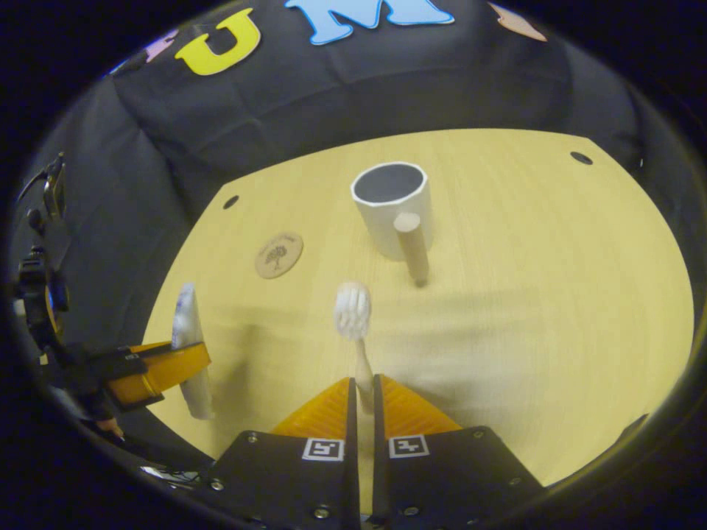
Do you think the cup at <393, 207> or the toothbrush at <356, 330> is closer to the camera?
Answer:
the toothbrush
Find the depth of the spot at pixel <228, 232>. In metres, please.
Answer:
roughly 0.490 m
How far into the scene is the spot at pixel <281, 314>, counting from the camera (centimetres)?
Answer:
roughly 30.6 cm
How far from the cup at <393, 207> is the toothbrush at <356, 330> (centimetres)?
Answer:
roughly 14.0 cm
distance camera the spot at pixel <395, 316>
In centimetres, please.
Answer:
roughly 25.0 cm
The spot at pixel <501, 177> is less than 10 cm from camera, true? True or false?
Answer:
false
